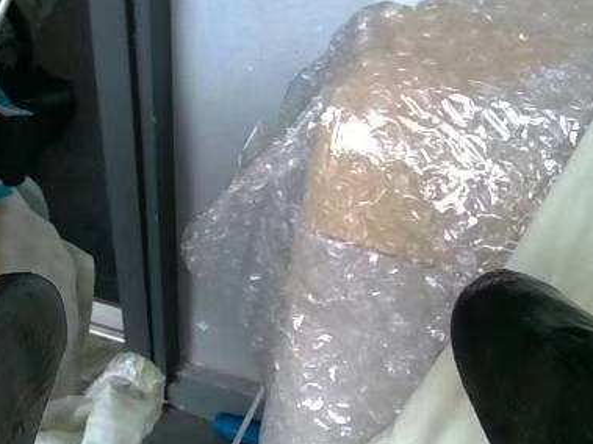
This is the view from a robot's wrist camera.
Question: Distance of the surface at (567, 266) from the lens? (Unit: inches) Reply in plain English.
Answer: In camera coordinates, the surface at (567, 266) has a depth of 6.6 inches.

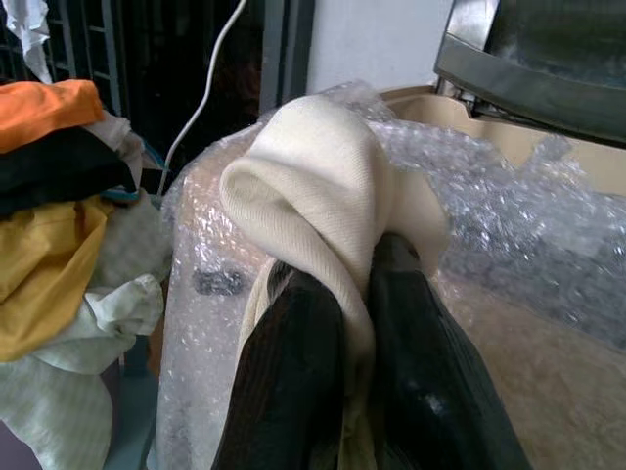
Question: Distance of the surface at (106, 52) from the lens? (Unit: inches) Reply in plain English.
Answer: In camera coordinates, the surface at (106, 52) has a depth of 42.7 inches.

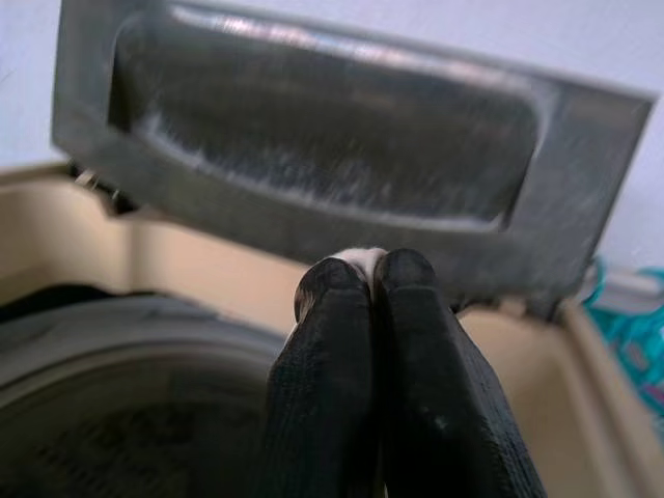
Question: Distance of the surface at (326, 233) from the lens? (Unit: inches) Reply in plain English.
Answer: In camera coordinates, the surface at (326, 233) has a depth of 11.9 inches.

